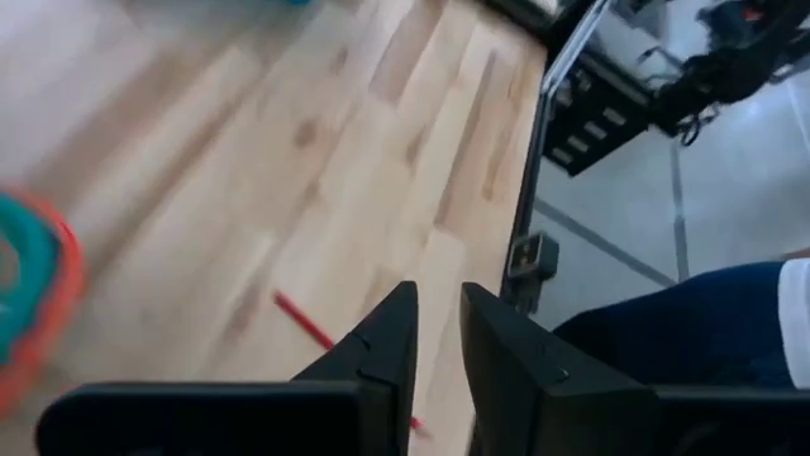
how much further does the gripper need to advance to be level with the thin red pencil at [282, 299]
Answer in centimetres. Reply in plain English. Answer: The forward offset of the thin red pencil at [282, 299] from the gripper's fingertips along the gripper's pointing direction is 20.1 centimetres.
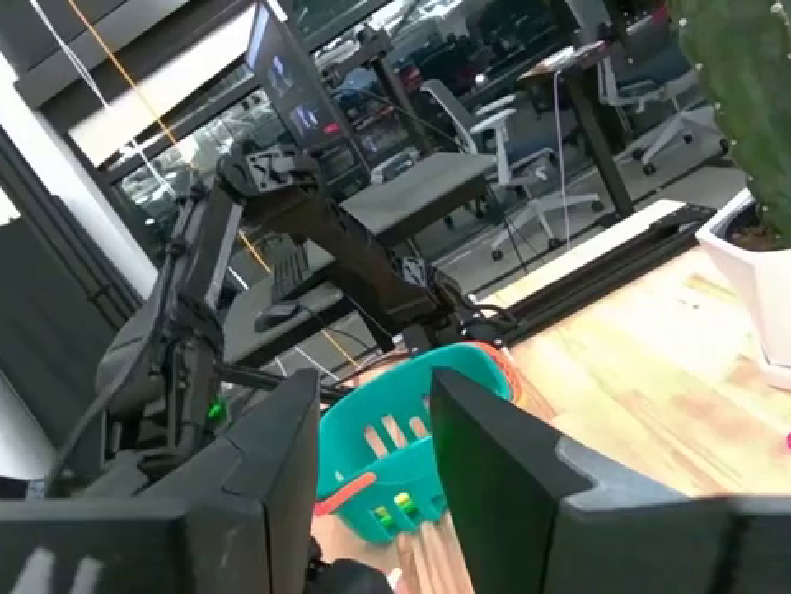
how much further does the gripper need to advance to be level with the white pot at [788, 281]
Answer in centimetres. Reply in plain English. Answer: The forward offset of the white pot at [788, 281] from the gripper's fingertips along the gripper's pointing direction is 25.7 centimetres.
